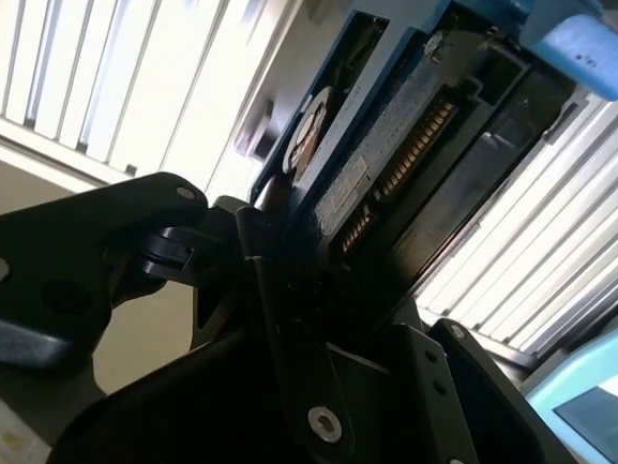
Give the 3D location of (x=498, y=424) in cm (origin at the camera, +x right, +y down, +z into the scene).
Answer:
(4.2, 4.3, 9.3)

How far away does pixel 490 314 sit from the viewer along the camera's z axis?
421 mm

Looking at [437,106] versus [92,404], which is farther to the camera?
[437,106]

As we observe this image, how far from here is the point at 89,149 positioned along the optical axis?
1.081 feet

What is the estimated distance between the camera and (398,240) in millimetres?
93

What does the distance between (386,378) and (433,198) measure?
40 mm

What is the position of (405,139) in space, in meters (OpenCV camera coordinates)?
(0.021, -0.020, 0.092)

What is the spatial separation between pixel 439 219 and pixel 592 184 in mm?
340

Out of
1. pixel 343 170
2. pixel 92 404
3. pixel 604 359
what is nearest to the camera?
pixel 92 404

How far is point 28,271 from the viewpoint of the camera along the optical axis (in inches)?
2.55

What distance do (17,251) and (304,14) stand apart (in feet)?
0.88

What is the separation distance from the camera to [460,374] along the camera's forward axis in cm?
10.6

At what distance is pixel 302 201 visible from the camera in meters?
0.12

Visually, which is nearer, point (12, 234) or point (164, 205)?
point (12, 234)

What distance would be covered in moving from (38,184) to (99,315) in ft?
1.39

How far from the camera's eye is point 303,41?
29.0 cm

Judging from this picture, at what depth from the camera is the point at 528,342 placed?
0.44 meters

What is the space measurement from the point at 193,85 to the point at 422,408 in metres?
0.29

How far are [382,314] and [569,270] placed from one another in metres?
0.38

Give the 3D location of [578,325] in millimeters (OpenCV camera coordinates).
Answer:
(274, 95, 430)

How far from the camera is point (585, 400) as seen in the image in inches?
16.85

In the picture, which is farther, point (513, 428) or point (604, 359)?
point (604, 359)

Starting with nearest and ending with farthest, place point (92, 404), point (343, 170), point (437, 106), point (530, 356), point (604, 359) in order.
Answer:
point (92, 404) < point (437, 106) < point (343, 170) < point (604, 359) < point (530, 356)
